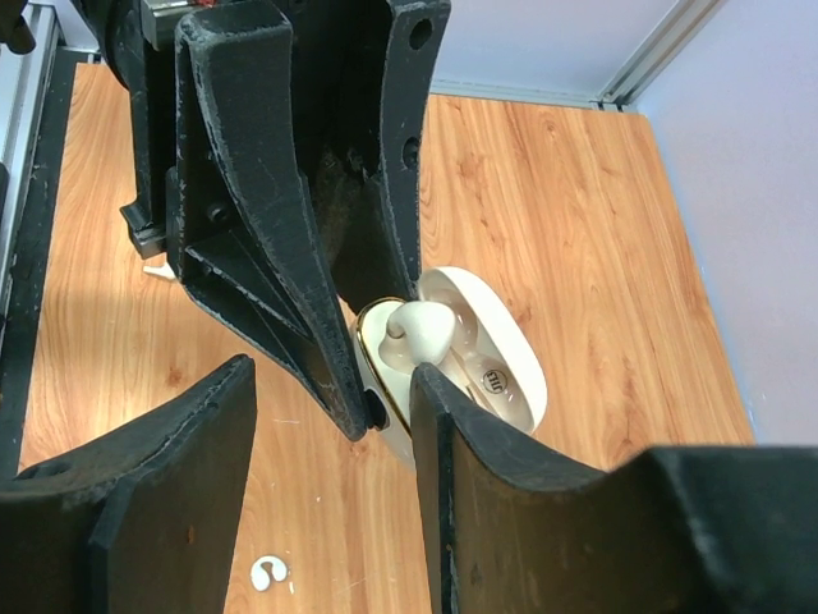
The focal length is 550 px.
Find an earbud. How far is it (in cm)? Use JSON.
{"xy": [421, 325], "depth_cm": 14.7}
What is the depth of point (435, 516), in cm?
10.3
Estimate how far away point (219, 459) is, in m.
0.108
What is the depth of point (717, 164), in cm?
62.8
